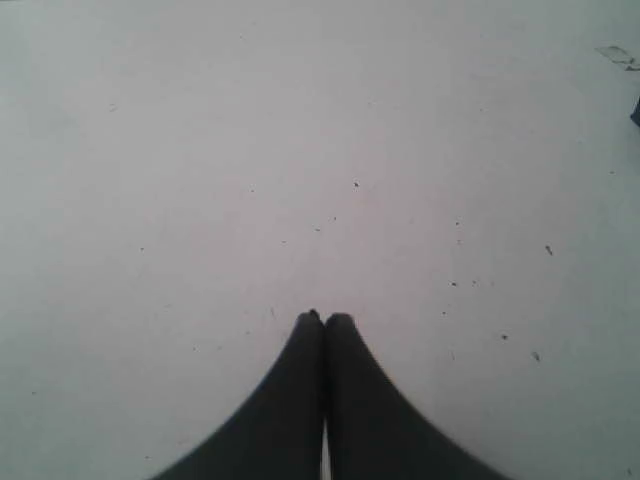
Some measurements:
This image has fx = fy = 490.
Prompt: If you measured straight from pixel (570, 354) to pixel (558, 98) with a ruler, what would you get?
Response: Estimated: 10 inches.

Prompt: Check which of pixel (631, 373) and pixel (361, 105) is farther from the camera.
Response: Pixel (361, 105).

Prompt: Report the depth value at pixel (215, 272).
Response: The depth is 12 inches.

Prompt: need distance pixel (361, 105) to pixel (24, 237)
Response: 11 inches

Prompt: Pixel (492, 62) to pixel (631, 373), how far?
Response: 13 inches

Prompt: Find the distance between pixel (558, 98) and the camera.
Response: Maybe 17 inches.

